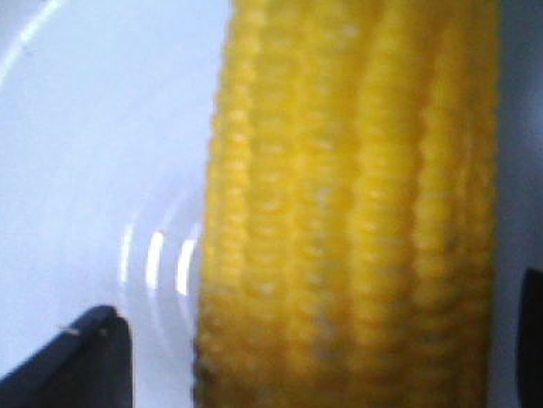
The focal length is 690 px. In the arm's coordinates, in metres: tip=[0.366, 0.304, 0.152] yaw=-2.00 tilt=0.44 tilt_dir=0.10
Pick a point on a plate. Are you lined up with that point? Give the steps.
Plate: pixel (45, 58)
Where the gripper would land: (333, 352)
Error right in the image ≈ -0.066 m
Error up in the image ≈ 0.057 m
Image right, in the arm's axes = (cos(yaw), sin(yaw)) = (cos(-2.00), sin(-2.00)) = (-0.416, -0.909)
Image up, in the arm's axes = (-sin(yaw), cos(yaw)) = (0.909, -0.416)
Move = error right * image right + error up * image up = -0.066 * (-0.416, -0.909) + 0.057 * (0.909, -0.416) = (0.079, 0.036) m
Goal = tip + move = (0.366, 0.304) + (0.079, 0.036) = (0.445, 0.340) m
Distance to move = sqrt(0.079^2 + 0.036^2) = 0.087 m
Lined up (within 0.02 m)? 0.087 >= 0.02, so no
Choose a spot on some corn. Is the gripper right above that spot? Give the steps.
Corn: pixel (343, 339)
Where the gripper would land: (333, 352)
Error right in the image ≈ 0.006 m
Error up in the image ≈ 0.007 m
Image right, in the arm's axes = (cos(yaw), sin(yaw)) = (cos(-2.00), sin(-2.00)) = (-0.416, -0.909)
Image up, in the arm's axes = (-sin(yaw), cos(yaw)) = (0.909, -0.416)
Move = error right * image right + error up * image up = 0.006 * (-0.416, -0.909) + 0.007 * (0.909, -0.416) = (0.004, -0.008) m
Goal = tip + move = (0.366, 0.304) + (0.004, -0.008) = (0.370, 0.296) m
Distance to move = sqrt(0.004^2 + (-0.008)^2) = 0.009 m
Lined up (within 0.02 m)? 0.009 < 0.02, so yes
